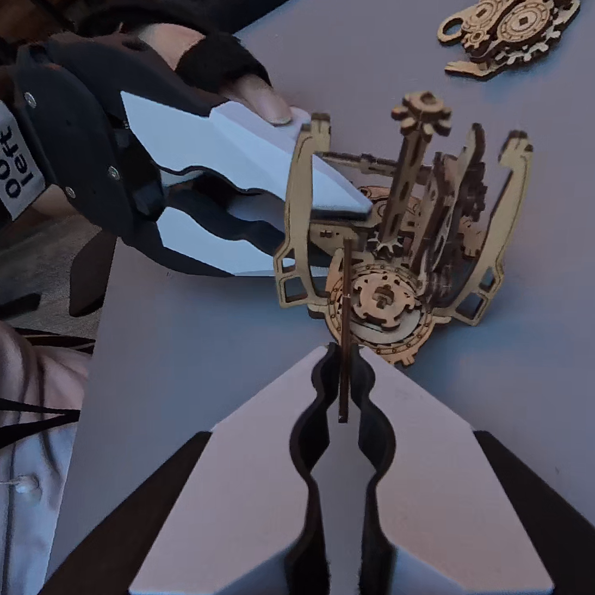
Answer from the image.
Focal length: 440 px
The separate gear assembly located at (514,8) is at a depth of 21.1 centimeters.
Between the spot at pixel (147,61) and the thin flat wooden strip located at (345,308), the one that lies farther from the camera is the spot at pixel (147,61).
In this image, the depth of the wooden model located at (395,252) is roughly 16.1 centimeters.
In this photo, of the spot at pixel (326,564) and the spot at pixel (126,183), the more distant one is the spot at pixel (126,183).
